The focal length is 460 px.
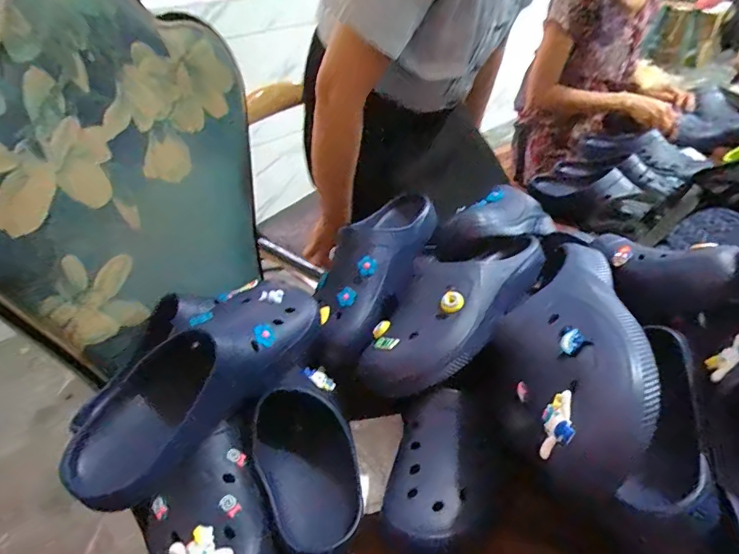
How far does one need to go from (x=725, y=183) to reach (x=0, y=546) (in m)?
1.653

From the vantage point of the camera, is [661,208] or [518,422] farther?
[661,208]

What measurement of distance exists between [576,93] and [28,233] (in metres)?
1.278

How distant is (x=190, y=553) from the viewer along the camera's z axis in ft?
1.377

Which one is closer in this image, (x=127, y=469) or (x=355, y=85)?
(x=127, y=469)

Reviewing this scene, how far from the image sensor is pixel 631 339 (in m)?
0.381

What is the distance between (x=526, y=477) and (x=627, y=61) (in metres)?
1.235

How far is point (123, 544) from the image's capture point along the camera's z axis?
1.049 m

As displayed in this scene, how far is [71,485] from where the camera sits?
1.290 feet

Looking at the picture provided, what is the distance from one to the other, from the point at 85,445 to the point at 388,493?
0.289m

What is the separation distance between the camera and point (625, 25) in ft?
3.959

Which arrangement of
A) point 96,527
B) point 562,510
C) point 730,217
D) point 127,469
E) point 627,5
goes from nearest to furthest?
point 127,469
point 562,510
point 730,217
point 96,527
point 627,5

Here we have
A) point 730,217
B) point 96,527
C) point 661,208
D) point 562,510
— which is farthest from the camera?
point 96,527

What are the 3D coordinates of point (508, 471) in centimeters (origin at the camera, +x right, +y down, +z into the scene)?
(14.7, 20.5, 48.3)

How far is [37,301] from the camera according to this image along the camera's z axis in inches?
19.17

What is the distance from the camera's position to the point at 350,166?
80.4 cm

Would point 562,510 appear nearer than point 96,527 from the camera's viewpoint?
Yes

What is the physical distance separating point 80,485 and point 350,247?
0.395 meters

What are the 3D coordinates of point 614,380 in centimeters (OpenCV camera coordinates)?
(19.6, 8.3, 36.8)

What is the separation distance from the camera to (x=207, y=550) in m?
0.419

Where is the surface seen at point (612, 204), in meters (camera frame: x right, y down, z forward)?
(0.458, -0.136, 0.865)

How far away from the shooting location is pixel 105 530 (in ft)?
3.478

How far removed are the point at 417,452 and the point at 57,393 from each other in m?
1.320
